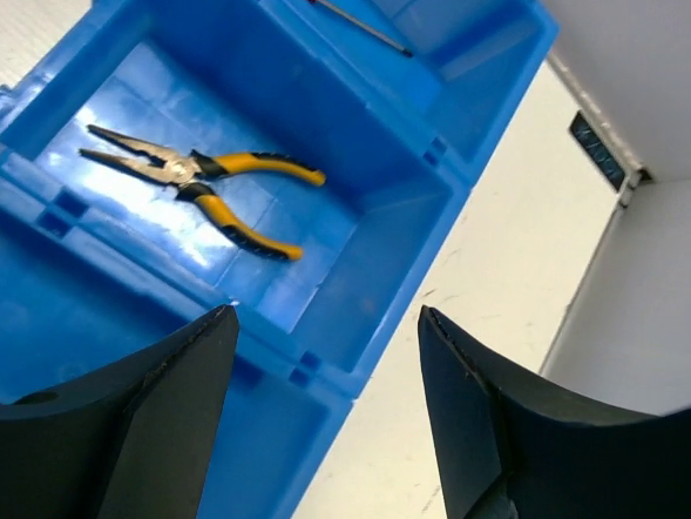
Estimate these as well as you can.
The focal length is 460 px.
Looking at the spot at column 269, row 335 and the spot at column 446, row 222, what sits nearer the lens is the spot at column 269, row 335.
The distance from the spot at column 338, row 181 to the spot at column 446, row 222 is 106 mm.
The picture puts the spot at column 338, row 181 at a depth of 358 mm.
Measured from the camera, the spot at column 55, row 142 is 285 mm away.
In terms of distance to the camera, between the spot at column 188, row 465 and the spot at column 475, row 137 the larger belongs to the spot at column 475, row 137.
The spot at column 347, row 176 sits 347 mm from the camera.
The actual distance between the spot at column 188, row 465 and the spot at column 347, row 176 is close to 268 mm.
